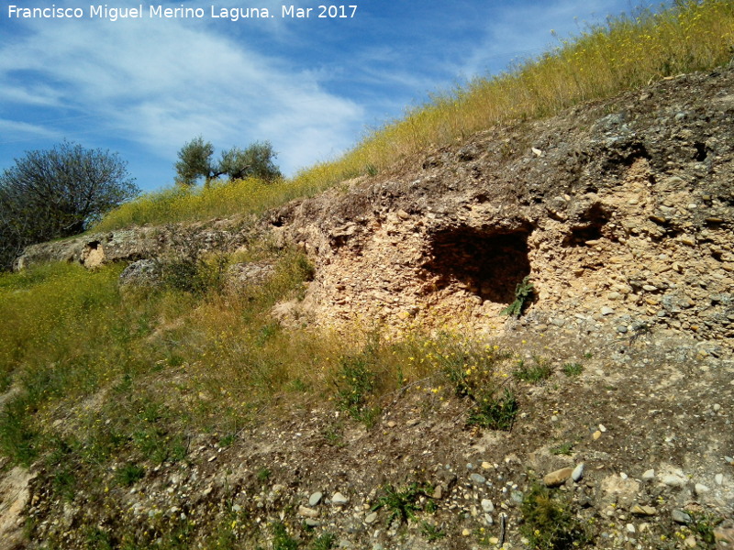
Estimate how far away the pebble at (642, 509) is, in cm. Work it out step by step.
Endpoints: (630, 509), (657, 512)
True span ~ 18.4 cm
Apparent span = sqrt((657 - 630)**2 + (512 - 509)**2) = 27 px
Focal length ~ 440 px
Distance = focal length * true span / apparent span = 440 * 18.4 / 27 = 299.9 cm
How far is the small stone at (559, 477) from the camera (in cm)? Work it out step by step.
Endpoints: (542, 481), (572, 470)
True span ~ 24.0 cm
Apparent span = sqrt((572 - 542)**2 + (481 - 470)**2) = 32 px
Distance = focal length * true span / apparent span = 440 * 24.0 / 32 = 330.0 cm
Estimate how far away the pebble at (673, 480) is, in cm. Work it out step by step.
Endpoints: (660, 479), (686, 481)
True span ~ 17.9 cm
Apparent span = sqrt((686 - 660)**2 + (481 - 479)**2) = 26 px
Distance = focal length * true span / apparent span = 440 * 17.9 / 26 = 302.9 cm
